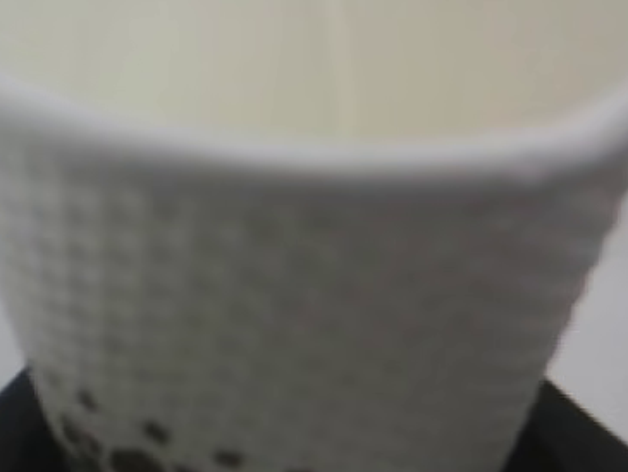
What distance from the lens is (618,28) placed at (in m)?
0.089

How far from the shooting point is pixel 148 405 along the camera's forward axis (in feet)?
0.227

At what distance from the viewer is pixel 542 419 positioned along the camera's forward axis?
0.097 m

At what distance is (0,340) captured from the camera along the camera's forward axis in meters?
0.391

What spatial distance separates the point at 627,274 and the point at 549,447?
1.191 feet

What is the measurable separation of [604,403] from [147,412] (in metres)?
0.331

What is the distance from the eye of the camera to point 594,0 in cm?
9.0

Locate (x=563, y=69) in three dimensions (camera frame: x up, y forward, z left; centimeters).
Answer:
(1.9, 9.6, -2.8)

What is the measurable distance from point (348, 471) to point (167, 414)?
0.053ft

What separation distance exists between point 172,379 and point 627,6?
59 millimetres

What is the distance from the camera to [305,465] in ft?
0.236

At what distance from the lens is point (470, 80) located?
105 millimetres

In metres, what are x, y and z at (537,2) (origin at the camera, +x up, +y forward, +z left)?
(0.026, 0.095, -0.025)

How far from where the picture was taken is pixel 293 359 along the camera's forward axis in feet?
0.204

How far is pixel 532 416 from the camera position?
3.82 inches

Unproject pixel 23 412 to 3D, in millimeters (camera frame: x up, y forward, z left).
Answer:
(-20, 96, 33)
